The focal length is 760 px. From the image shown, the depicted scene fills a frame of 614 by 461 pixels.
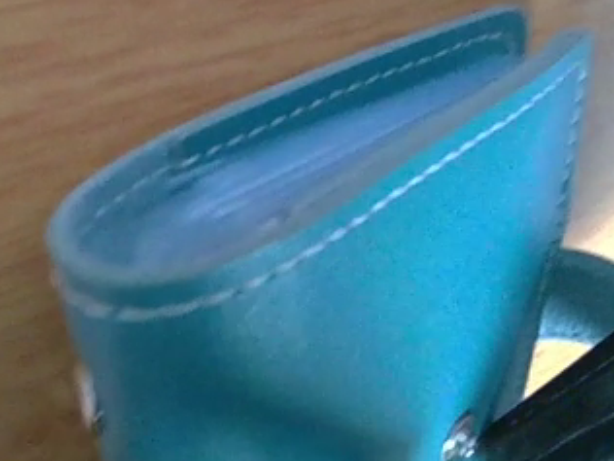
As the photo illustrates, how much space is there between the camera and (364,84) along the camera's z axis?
0.297 ft

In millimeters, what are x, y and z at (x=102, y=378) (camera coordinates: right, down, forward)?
(-19, 14, 71)

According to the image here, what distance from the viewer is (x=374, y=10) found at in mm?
90

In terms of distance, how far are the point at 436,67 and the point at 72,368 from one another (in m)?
0.057

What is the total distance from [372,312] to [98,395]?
0.030m

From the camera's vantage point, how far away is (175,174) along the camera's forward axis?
0.252 feet

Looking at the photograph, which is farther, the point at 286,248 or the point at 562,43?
the point at 562,43

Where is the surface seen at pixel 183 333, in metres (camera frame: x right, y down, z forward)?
(-0.011, 0.009, 0.068)

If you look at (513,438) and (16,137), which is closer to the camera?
(16,137)

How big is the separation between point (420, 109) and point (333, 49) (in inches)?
0.53

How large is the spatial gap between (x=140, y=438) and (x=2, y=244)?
23mm

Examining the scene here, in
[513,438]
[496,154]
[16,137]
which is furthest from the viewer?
[513,438]

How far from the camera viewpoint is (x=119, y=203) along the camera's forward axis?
73mm

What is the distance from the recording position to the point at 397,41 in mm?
93

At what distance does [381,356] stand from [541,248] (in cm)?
3.5

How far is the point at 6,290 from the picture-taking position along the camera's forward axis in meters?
0.073

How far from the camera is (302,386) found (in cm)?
7.9

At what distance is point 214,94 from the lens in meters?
0.080

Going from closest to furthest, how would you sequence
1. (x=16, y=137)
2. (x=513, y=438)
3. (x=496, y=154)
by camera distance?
(x=16, y=137) → (x=496, y=154) → (x=513, y=438)

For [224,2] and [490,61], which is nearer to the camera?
[224,2]

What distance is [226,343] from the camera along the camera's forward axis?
0.231 ft

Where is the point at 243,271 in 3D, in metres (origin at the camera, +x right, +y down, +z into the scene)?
(-0.006, 0.004, 0.068)
